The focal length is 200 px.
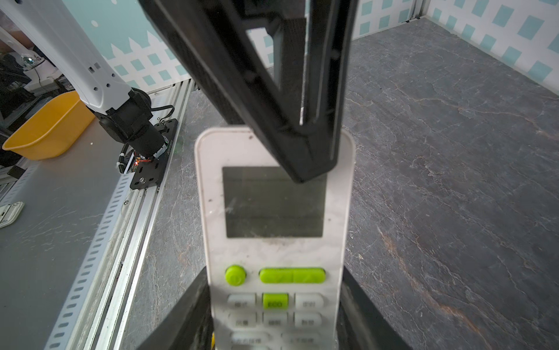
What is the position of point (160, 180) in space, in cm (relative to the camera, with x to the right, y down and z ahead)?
(-24.4, 2.7, 41.9)

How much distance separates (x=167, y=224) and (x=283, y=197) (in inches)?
14.08

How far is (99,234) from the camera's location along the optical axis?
1.242ft

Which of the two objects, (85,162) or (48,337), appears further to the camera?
(85,162)

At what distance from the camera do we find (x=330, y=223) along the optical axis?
71 millimetres

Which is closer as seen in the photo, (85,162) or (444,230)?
(444,230)

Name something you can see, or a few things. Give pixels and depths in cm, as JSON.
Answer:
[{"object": "raised remote", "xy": [274, 251], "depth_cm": 7.4}]

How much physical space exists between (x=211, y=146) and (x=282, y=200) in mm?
29

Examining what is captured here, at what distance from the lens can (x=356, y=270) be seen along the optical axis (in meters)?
0.244

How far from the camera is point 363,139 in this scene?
1.162 ft

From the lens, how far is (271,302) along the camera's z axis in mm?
78

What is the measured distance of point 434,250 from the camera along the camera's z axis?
0.236m

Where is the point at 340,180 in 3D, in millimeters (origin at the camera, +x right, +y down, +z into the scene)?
(23, 4, 67)

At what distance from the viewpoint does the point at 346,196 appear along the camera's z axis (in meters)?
0.069

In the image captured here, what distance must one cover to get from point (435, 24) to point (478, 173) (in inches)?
17.05

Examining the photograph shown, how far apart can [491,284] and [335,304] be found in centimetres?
25.3

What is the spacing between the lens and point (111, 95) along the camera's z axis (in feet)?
1.048
